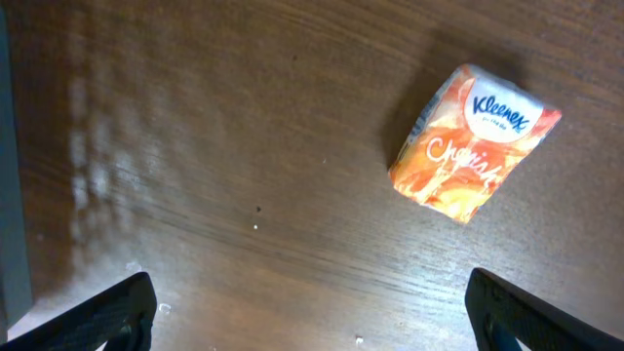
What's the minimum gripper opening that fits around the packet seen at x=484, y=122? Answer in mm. 77
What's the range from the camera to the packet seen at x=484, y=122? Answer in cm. 15.9
